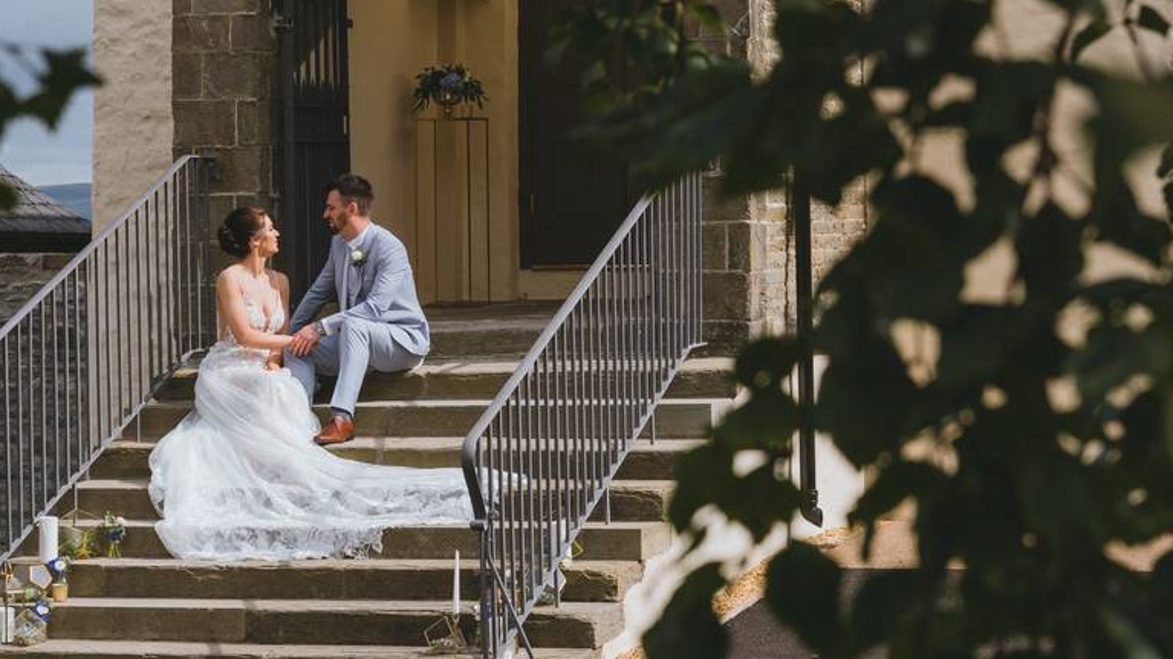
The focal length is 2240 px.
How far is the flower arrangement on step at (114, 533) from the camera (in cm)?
915.6
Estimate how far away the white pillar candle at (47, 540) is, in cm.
893.0
